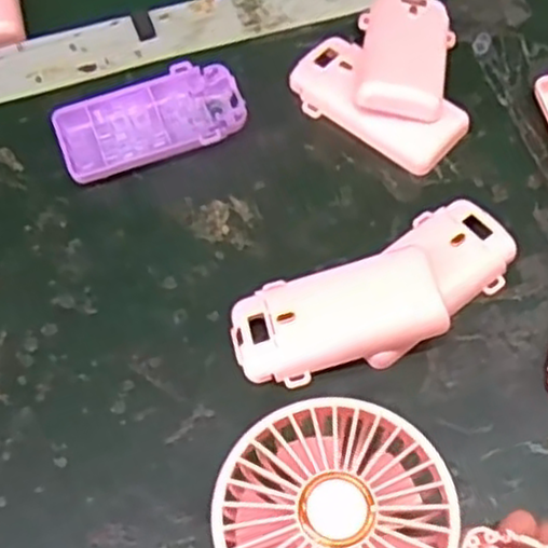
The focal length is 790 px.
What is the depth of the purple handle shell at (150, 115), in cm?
41.3
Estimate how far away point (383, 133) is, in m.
0.406
